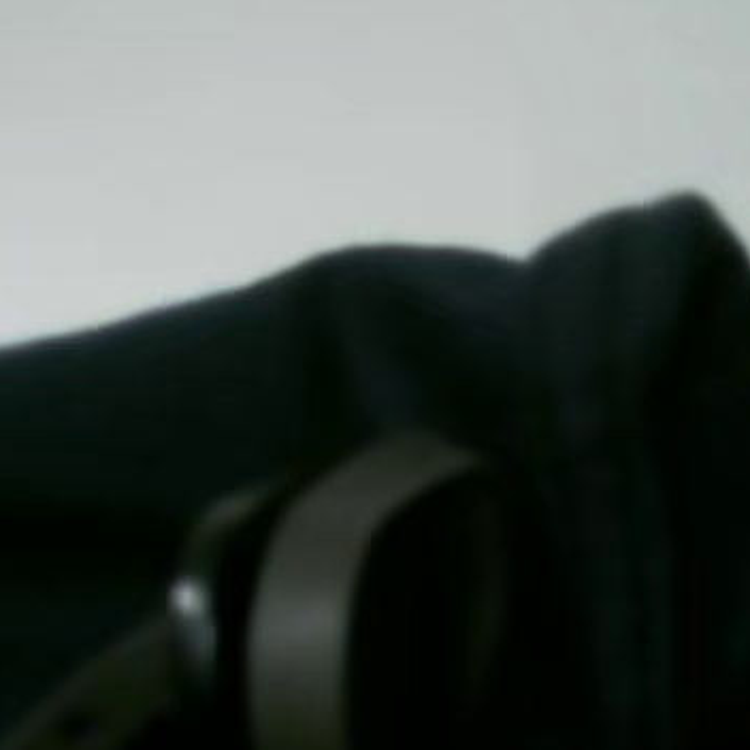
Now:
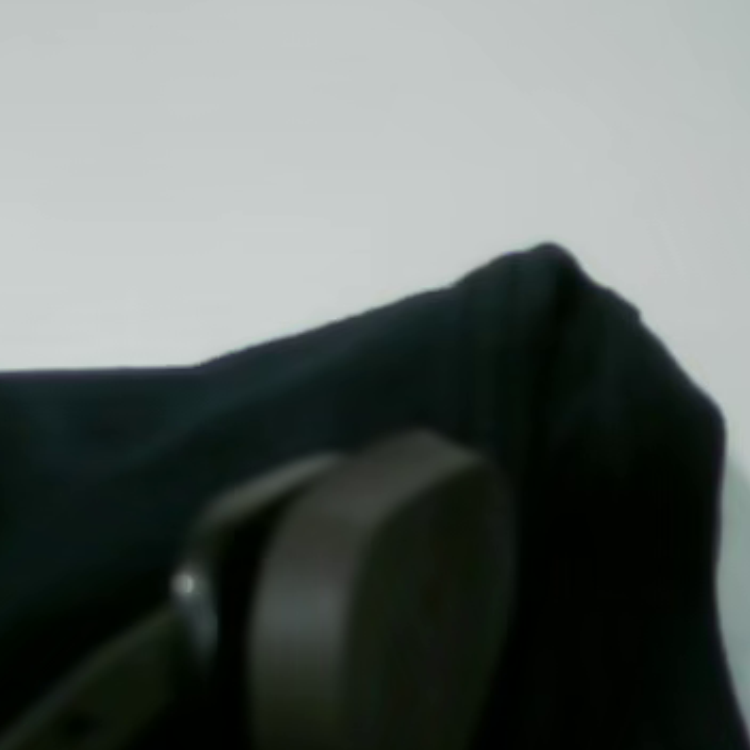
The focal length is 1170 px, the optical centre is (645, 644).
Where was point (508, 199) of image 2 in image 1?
[505, 30]
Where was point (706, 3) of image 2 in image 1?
out of view
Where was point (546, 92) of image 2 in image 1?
out of view
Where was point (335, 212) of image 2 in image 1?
[233, 56]
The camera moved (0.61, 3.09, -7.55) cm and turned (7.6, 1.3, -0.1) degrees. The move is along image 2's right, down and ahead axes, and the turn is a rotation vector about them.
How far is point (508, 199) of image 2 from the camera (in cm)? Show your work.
In image 1: (505, 30)
Lens distortion: small
Without the rotation = (505, 30) rotated by (-7.6, -1.3, 0.1) degrees = (488, 214)
Shift in x = 488 - 508 = -20 px
Pixels from centre = 488 - 645 = -157 px
Depth = (focal length * move right - pixels from centre * move ahead) / shift = (1170 * 0.61 - (-157) * (-7.55)) / (-20) = (713.7 - 1185.35) / (-20) = -471.65 / (-20) = 23.6 cm
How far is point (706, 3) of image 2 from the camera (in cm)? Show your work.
In image 1: out of view, so can't triangulate
Estimated depth ≈ 26.5 cm
